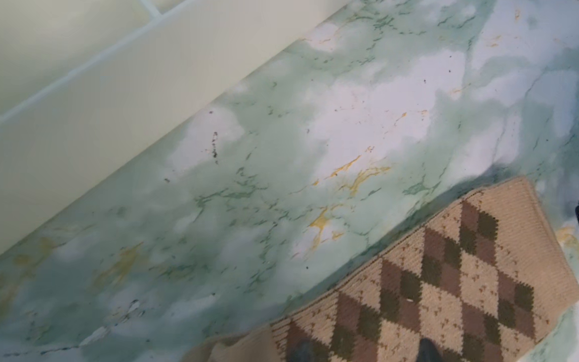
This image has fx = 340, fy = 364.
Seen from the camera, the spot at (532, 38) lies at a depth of 18.7 cm.
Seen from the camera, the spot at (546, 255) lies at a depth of 16.3 cm.
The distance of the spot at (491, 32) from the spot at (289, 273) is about 18.0 cm.
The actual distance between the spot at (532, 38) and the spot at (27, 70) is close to 27.2 cm.
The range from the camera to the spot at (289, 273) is 17.2 cm.
